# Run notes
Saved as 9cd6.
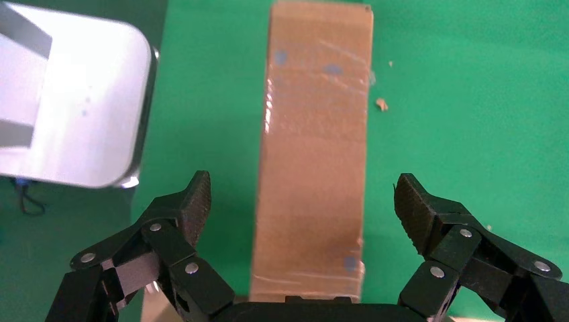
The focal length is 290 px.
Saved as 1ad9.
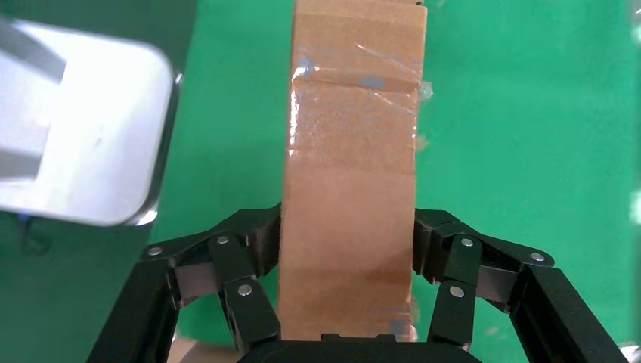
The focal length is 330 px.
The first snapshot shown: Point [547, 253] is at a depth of 393 millimeters.
